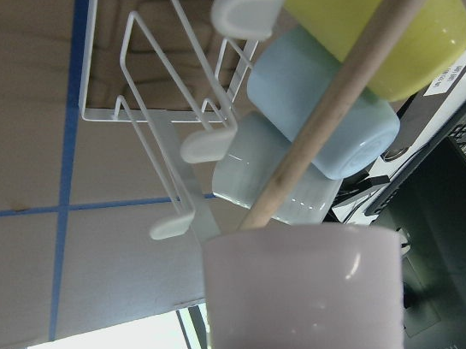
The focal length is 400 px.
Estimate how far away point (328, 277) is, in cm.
10.0
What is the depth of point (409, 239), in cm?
70.0
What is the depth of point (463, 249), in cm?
59.2
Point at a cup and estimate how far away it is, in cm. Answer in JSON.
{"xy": [305, 305], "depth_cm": 9.9}
